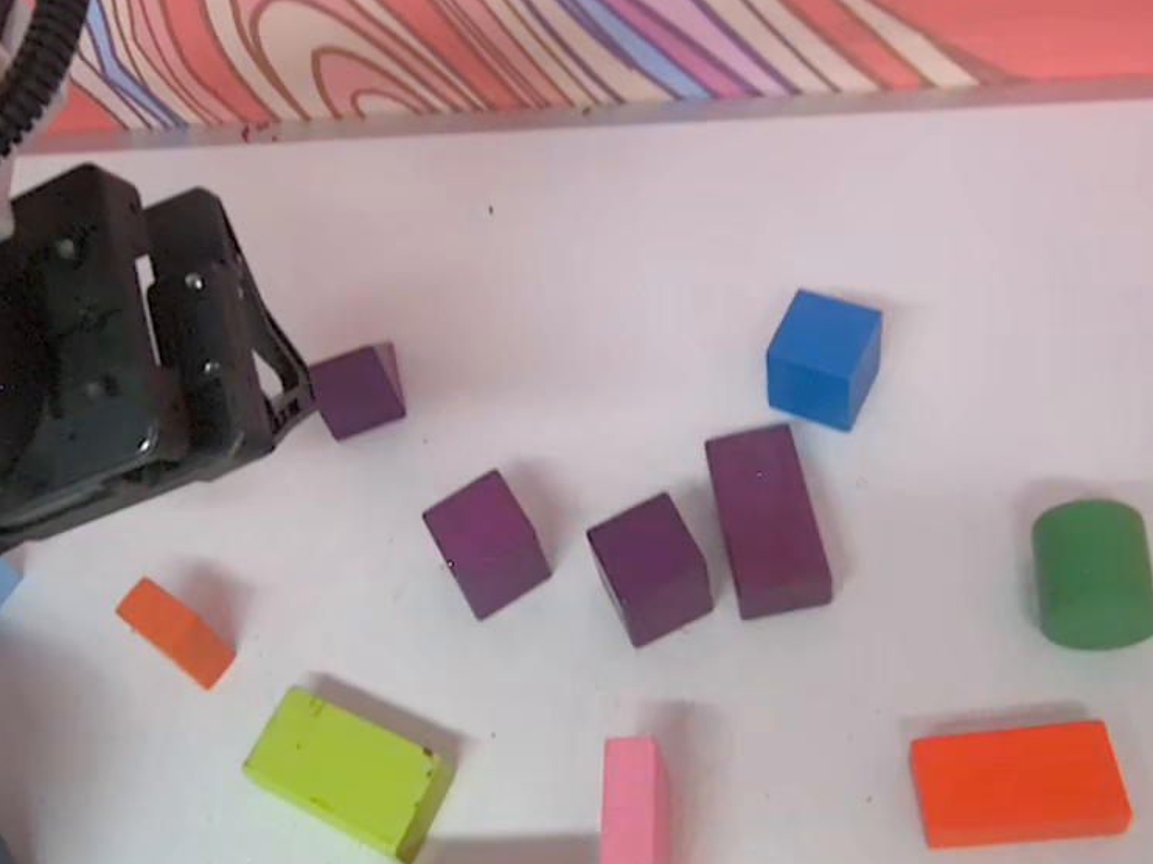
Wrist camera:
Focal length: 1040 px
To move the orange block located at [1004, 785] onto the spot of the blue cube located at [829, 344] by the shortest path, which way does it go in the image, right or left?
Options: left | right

left

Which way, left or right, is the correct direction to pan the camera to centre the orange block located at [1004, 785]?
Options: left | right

right

